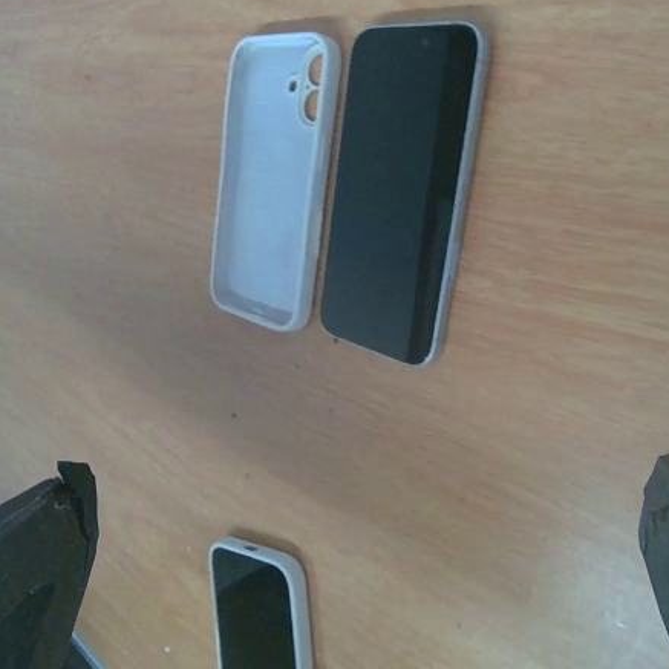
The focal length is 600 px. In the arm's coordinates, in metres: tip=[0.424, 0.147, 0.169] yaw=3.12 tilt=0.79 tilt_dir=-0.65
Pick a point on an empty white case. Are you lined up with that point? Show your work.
Empty white case: pixel (276, 179)
Going straight down, the gripper lands at: (639, 384)
Error right in the picture: about -0.183 m
Error up in the picture: about 0.091 m
Picture right, in the arm's axes = (cos(yaw), sin(yaw)) = (cos(3.12), sin(3.12)) = (-1.000, 0.022)
Picture up, in the arm's axes = (-sin(yaw), cos(yaw)) = (-0.022, -1.000)
Move = error right * picture right + error up * picture up = -0.183 * (-1.000, 0.022) + 0.091 * (-0.022, -1.000) = (0.181, -0.095) m
New position = tip + move = (0.424, 0.147) + (0.181, -0.095) = (0.605, 0.052) m
Distance to move = sqrt(0.181^2 + (-0.095)^2) = 0.204 m
Lined up (within 0.02 m)? 0.204 >= 0.02, so no
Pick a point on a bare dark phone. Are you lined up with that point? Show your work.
Bare dark phone: pixel (401, 186)
Going straight down, the gripper lands at: (639, 384)
Error right in the picture: about -0.098 m
Error up in the picture: about 0.079 m
Picture right, in the arm's axes = (cos(yaw), sin(yaw)) = (cos(3.12), sin(3.12)) = (-1.000, 0.022)
Picture up, in the arm's axes = (-sin(yaw), cos(yaw)) = (-0.022, -1.000)
Move = error right * picture right + error up * picture up = -0.098 * (-1.000, 0.022) + 0.079 * (-0.022, -1.000) = (0.096, -0.081) m
New position = tip + move = (0.424, 0.147) + (0.096, -0.081) = (0.520, 0.066) m
Distance to move = sqrt(0.096^2 + (-0.081)^2) = 0.126 m
Lined up (within 0.02 m)? 0.126 >= 0.02, so no
